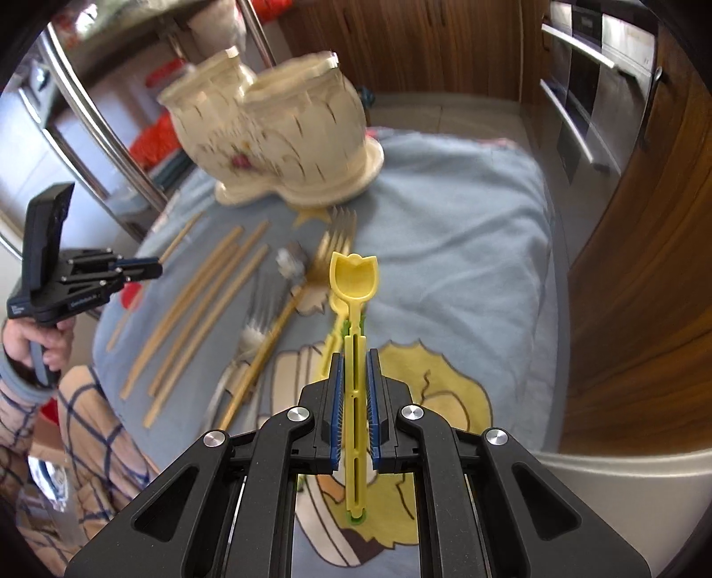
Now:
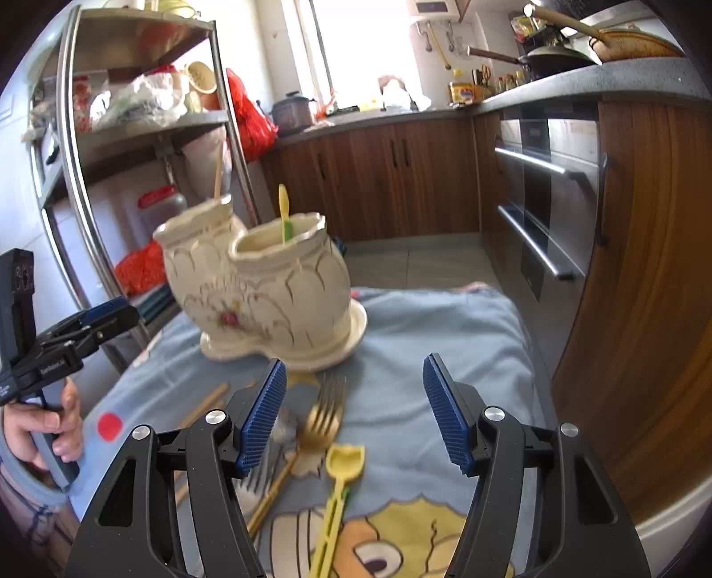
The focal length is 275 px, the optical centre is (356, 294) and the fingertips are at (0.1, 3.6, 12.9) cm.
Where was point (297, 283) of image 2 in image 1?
[306, 117]
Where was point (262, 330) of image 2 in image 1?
[273, 167]
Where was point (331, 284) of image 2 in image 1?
[343, 118]
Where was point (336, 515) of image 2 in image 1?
[334, 352]
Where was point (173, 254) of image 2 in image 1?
[181, 111]
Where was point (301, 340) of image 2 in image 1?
[312, 174]
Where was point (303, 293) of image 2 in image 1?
[313, 126]
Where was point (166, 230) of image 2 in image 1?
[171, 92]
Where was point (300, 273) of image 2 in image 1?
[310, 108]
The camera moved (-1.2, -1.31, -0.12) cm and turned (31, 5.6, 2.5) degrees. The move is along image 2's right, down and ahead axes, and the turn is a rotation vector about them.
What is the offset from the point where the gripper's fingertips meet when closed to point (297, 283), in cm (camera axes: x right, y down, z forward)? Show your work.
Same point in image 1: (306, 117)
Lens distortion: too large to triangulate
Depth ≈ 18.1 cm
Right of the camera = (x - centre x) · depth / focal length = (297 - 356) · 18.1 / 275 = -3.9 cm
Down from the camera = (y - centre y) · depth / focal length = (283 - 294) · 18.1 / 275 = -0.7 cm
From the fingertips = (right, down, depth) - fingertips = (-3.9, -0.7, 18.1) - (0.1, 3.6, 12.9) = (-4.0, -4.3, 5.2) cm
Between the fingers? no
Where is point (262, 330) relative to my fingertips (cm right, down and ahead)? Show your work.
Same point in image 1: (273, 167)
Lens distortion: too large to triangulate
Depth ≈ 20.0 cm
Right of the camera ≈ -7.1 cm
Down from the camera ≈ 2.8 cm
From the fingertips = (right, down, depth) - fingertips = (-7.1, 2.8, 20.0) - (0.1, 3.6, 12.9) = (-7.2, -0.8, 7.1) cm
Between the fingers? no
